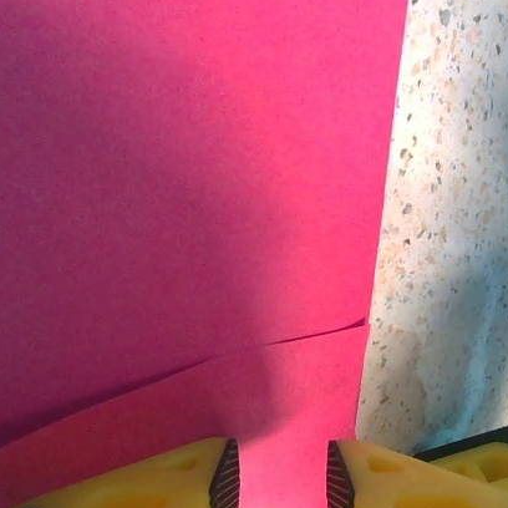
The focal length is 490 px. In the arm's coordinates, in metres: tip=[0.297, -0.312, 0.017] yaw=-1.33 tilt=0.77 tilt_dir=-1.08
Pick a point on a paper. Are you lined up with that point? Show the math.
Paper: at (282, 396)
Going straight down, the gripper lands at: (259, 445)
Error right in the image ≈ 0.005 m
Error up in the image ≈ 0.009 m
Image right, in the arm's axes = (cos(yaw), sin(yaw)) = (cos(-1.33), sin(-1.33)) = (0.238, -0.971)
Image up, in the arm's axes = (-sin(yaw), cos(yaw)) = (0.971, 0.238)
Move = error right · image right + error up · image up = 0.005 · (0.238, -0.971) + 0.009 · (0.971, 0.238) = (0.010, -0.003) m
Target = tip + move = (0.297, -0.312) + (0.010, -0.003) = (0.307, -0.315) m
Length of the move = √(0.010² + (-0.003)²) = 0.010 m
Lined up (within 0.02 m)? 0.010 < 0.02, so yes
